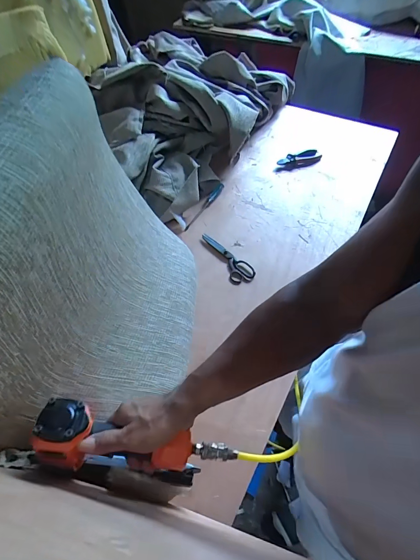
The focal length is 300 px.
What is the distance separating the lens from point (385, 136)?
1069 millimetres

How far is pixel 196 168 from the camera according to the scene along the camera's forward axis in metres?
0.859

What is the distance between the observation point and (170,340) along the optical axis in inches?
22.29

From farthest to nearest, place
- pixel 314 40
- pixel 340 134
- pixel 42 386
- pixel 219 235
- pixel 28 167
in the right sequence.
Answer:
1. pixel 314 40
2. pixel 340 134
3. pixel 219 235
4. pixel 42 386
5. pixel 28 167

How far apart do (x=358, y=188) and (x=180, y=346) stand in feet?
2.601

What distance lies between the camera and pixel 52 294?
37.1cm

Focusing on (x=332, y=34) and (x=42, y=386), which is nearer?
(x=42, y=386)

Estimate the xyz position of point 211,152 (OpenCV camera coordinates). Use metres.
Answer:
(0.006, -0.428, 1.000)

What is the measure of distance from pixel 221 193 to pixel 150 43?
28.56 inches

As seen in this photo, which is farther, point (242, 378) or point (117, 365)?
point (117, 365)

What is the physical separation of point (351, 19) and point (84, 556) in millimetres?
1923

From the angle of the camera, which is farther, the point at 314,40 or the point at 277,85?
the point at 314,40

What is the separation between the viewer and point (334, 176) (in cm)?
96.6

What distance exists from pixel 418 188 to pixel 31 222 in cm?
35.1

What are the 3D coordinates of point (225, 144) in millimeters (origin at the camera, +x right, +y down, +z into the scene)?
(53, -456, 1003)

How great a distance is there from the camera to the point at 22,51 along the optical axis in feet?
2.769

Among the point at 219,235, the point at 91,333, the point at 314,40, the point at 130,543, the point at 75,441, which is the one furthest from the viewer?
the point at 314,40

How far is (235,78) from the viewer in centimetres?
104.3

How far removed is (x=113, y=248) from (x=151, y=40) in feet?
3.504

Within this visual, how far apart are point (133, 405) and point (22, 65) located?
0.950 m

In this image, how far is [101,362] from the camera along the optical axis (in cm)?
47.9

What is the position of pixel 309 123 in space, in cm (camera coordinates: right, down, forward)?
(37.0, -57.9, 110.7)

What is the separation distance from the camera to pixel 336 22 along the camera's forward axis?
4.350 feet
